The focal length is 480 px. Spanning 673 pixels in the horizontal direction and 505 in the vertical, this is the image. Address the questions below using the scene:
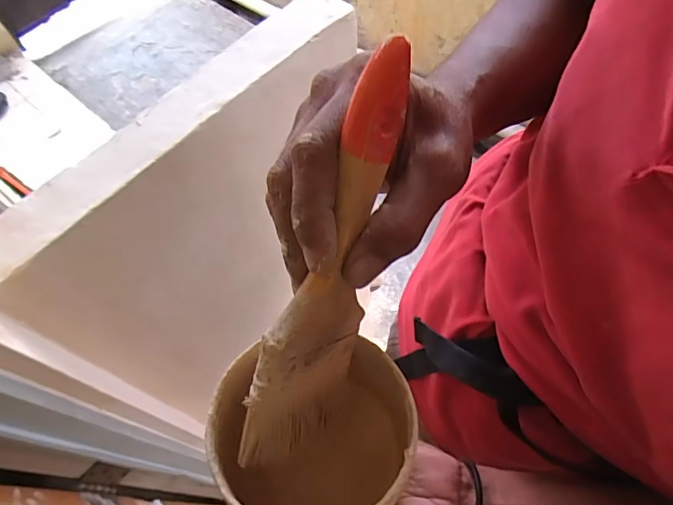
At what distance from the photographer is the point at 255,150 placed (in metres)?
0.71

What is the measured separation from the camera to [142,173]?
0.59m

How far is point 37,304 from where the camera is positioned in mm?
573

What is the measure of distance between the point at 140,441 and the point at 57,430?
0.19m

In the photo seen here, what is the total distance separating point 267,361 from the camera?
21.4 centimetres

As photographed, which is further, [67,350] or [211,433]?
[67,350]

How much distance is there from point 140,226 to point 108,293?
4.35 inches

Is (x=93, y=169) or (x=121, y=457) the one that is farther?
(x=121, y=457)

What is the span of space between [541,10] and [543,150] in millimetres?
113

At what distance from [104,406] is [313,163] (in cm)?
60.7

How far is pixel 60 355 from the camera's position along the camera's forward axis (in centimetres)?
65.9

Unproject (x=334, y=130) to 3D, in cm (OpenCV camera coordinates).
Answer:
(-0.1, -4.9, 19.3)

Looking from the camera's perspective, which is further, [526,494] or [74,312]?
[74,312]

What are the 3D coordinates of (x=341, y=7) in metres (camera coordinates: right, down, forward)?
(0.007, -0.359, 0.710)

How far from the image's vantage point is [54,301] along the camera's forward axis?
0.59m

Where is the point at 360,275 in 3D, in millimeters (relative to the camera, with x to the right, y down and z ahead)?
(11, 10, 215)

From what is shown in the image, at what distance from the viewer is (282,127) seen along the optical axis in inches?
28.21

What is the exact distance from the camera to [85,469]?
630mm

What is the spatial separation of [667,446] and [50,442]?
58.0 centimetres

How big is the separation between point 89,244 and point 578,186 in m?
0.55

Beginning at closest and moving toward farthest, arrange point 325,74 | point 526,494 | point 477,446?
1. point 325,74
2. point 526,494
3. point 477,446

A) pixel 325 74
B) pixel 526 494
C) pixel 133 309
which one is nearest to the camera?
pixel 325 74

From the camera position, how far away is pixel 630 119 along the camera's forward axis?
0.732ft
